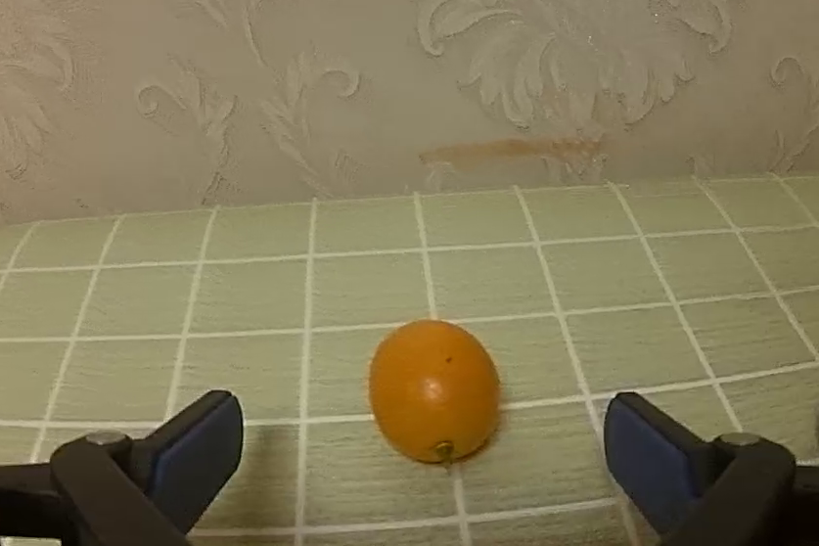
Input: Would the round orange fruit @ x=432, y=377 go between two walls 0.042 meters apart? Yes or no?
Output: yes
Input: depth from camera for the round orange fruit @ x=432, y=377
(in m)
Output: 0.162 meters
